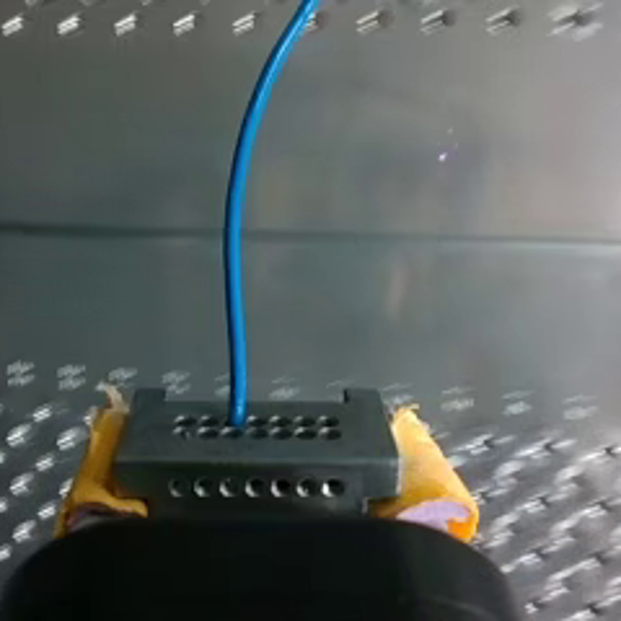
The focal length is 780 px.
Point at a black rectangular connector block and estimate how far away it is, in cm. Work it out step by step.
Location: (306, 461)
Edges: (117, 451), (397, 451)
Apparent size = 397 - 117 = 280 px
True size ≈ 4.0 cm
Distance = focal length * true size / apparent size = 780 * 4.0 / 280 = 11.1 cm
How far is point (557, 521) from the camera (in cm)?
27.2
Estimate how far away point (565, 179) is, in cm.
24.8
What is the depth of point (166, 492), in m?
0.11
